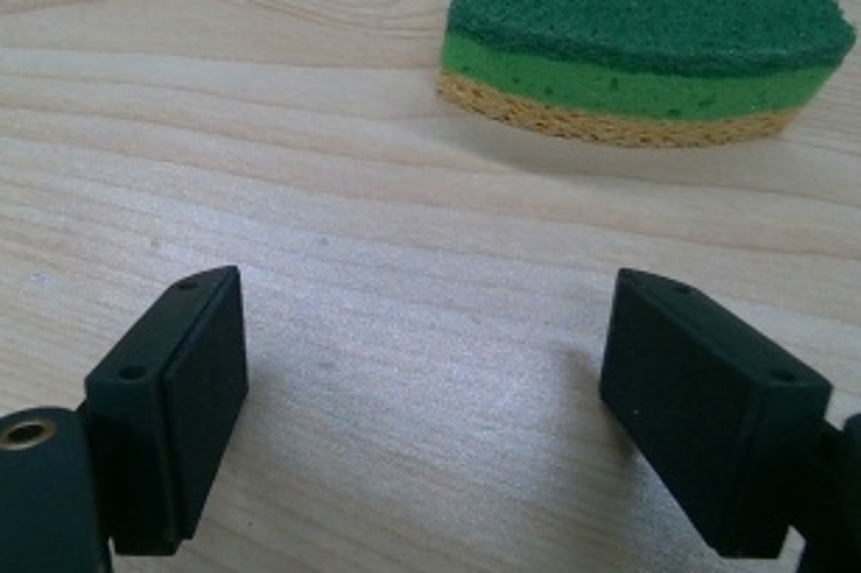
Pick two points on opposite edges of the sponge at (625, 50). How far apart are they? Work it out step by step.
Physical span: about 7.7 cm
Endpoints: (443, 50), (848, 50)
Apparent span = 848 - 443 = 405 px
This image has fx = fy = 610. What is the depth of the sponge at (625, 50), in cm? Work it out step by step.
Depth = focal length * physical span / apparent span = 610 * 7.7 / 405 = 11.6 cm
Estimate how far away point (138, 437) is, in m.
0.06
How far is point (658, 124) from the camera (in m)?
0.13
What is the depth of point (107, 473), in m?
0.07
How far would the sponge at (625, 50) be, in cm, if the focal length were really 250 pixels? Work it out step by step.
Depth = focal length * physical span / apparent span = 250 * 7.7 / 405 = 4.8 cm
